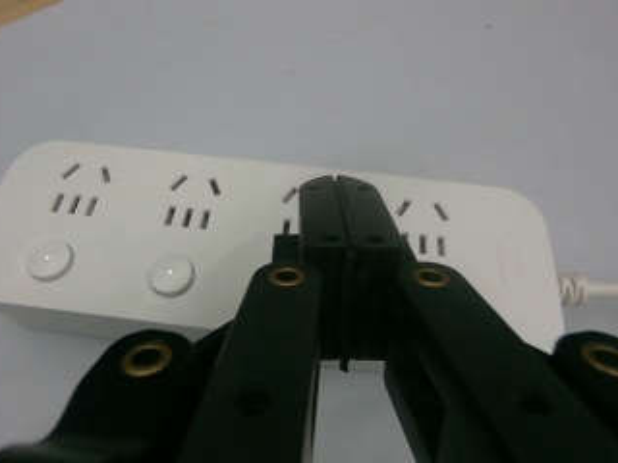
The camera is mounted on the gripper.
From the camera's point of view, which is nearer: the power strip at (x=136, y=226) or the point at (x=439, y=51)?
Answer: the power strip at (x=136, y=226)
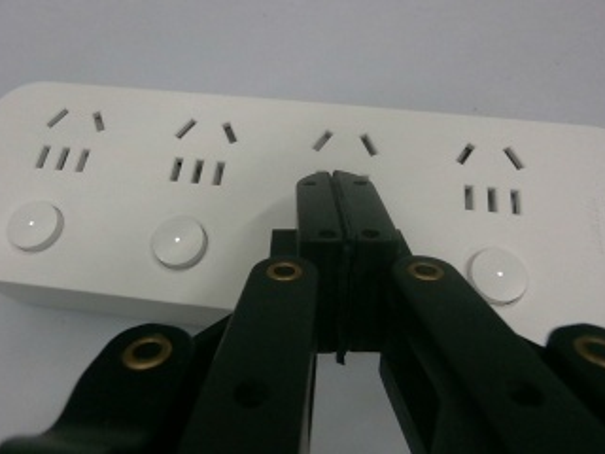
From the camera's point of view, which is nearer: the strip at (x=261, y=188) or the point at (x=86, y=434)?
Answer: the point at (x=86, y=434)
